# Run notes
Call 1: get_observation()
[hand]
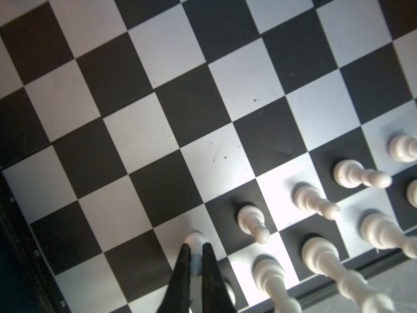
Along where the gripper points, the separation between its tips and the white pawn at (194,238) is 9 mm.
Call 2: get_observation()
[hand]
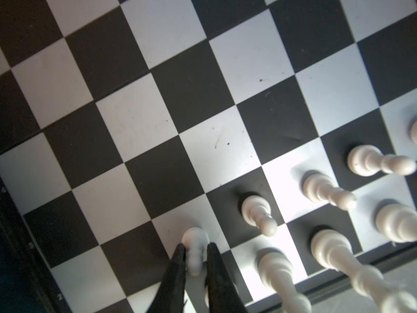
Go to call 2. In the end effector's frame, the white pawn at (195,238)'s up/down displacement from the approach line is 6 mm up.
